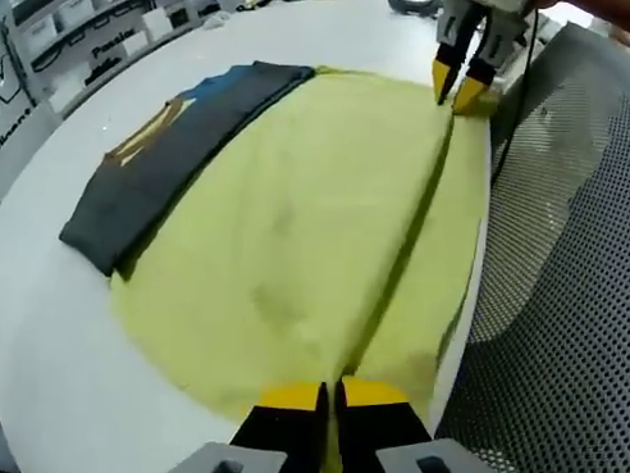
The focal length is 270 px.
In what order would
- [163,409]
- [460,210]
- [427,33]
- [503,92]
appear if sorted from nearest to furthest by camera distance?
[163,409] → [460,210] → [503,92] → [427,33]

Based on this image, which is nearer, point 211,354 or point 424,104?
point 211,354

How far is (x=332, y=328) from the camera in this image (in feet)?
0.42

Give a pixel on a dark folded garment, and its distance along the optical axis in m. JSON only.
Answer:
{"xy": [168, 157], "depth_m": 0.235}

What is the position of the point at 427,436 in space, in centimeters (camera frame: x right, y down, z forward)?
(3.2, 5.6, 5.7)

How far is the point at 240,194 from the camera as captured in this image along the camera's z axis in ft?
0.63

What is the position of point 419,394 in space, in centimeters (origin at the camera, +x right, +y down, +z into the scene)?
(5.0, 7.5, 10.8)

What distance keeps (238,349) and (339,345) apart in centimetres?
5.3

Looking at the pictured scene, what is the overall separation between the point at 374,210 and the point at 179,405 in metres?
0.17

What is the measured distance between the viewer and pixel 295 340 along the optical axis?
0.424 ft

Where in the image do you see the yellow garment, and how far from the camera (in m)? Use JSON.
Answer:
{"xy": [296, 221], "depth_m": 0.172}

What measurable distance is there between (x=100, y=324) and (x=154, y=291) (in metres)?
0.06

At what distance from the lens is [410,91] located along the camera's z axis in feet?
0.85

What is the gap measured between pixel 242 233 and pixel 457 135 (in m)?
0.20

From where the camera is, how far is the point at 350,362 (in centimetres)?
11.9

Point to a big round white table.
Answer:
[53,336]

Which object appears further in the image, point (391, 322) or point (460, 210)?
point (460, 210)

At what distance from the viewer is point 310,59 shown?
0.34 meters

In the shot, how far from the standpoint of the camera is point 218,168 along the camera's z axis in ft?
0.70

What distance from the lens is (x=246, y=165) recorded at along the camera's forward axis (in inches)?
8.32
